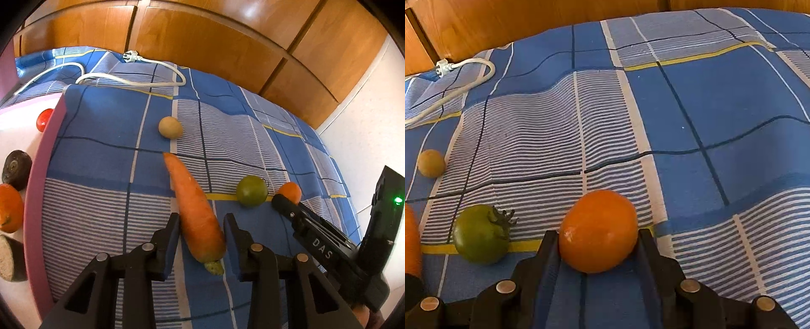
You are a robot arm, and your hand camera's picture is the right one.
direct distance the green tomato at (481, 239)–the orange at (598, 230): 2.4 in
camera-to-spot at pixel (605, 58) distance: 9.5 in
camera-to-spot at pixel (457, 95) distance: 9.8 in
measured depth of the green tomato at (481, 239): 4.5 in
